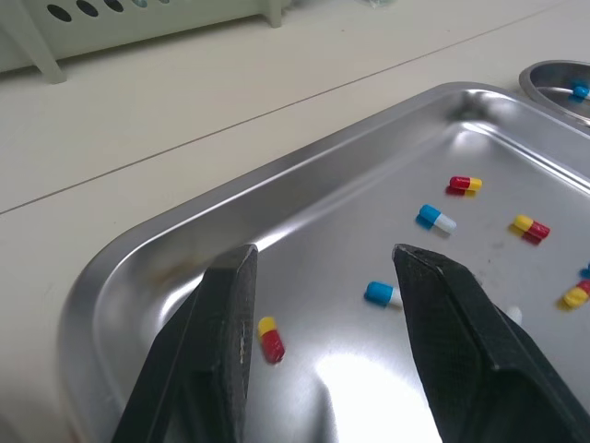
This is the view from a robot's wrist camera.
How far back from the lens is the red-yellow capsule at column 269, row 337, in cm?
It's about 15.2 cm away.
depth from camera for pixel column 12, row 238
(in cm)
The camera is 17.8 cm from pixel column 12, row 238.
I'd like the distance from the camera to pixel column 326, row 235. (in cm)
Looks like 19.2 cm.
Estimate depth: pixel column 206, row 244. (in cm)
It's roughly 17.2 cm from the lens.
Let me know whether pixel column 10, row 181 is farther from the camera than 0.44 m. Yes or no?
no
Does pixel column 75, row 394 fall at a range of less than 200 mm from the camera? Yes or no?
yes
